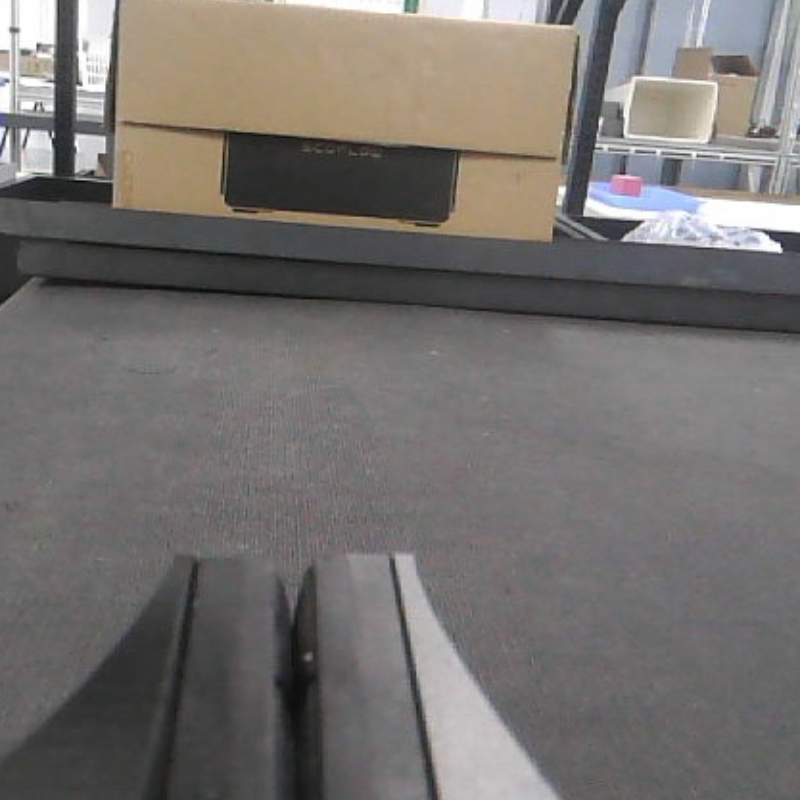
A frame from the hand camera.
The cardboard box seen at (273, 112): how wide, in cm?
20.5

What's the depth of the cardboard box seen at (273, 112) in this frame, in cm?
93.9

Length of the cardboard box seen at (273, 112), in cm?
45.5

